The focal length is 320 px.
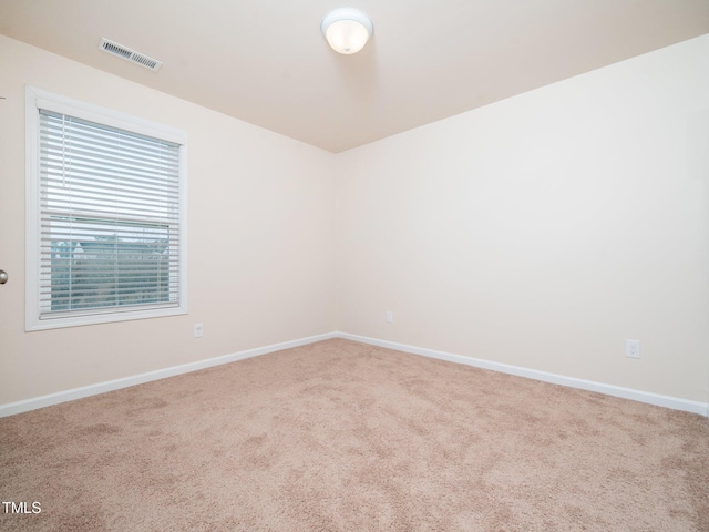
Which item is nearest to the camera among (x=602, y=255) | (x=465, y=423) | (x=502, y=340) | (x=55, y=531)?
(x=55, y=531)

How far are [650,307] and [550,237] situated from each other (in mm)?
818

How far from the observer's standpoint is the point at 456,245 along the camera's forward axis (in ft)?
10.8

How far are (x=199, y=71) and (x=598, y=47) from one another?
287 cm

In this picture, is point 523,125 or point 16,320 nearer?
point 16,320

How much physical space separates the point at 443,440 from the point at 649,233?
6.76 ft

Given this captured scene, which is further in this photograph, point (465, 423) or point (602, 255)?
point (602, 255)

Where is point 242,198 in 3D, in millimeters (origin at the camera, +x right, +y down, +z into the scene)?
(-1171, -698, 3385)

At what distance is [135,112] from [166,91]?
326mm

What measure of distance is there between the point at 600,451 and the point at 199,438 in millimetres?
2172

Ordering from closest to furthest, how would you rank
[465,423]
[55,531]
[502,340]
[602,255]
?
[55,531] → [465,423] → [602,255] → [502,340]

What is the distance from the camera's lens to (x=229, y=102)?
2.98m

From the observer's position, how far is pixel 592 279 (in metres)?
2.52

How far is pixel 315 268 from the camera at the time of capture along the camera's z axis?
13.6 feet

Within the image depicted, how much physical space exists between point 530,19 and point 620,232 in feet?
5.25

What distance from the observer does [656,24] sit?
2.01 meters

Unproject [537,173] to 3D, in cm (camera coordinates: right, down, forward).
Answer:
(157, -79, 278)

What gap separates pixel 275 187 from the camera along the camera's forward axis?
12.2ft

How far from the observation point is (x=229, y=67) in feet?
8.02

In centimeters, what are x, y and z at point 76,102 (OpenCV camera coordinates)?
(-203, -120, 238)

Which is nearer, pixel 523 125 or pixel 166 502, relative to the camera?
pixel 166 502

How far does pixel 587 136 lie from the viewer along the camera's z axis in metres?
2.53

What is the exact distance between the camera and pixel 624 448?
1.73 m
